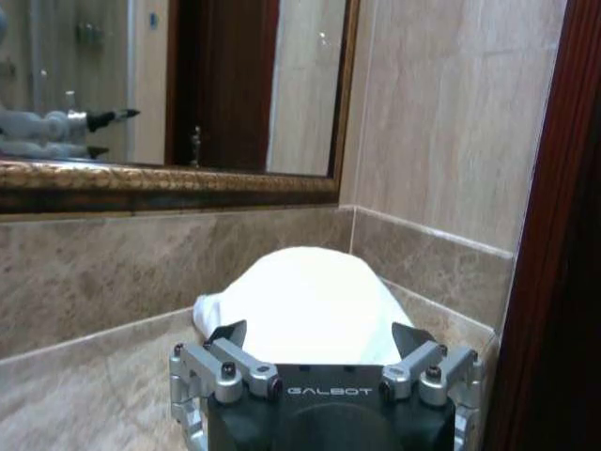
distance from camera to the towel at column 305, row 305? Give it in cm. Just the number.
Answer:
36.6
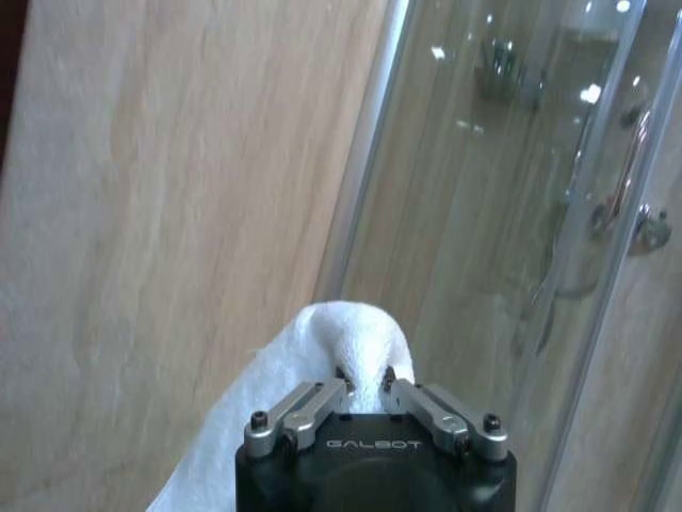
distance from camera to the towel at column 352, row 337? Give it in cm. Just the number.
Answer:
17.7
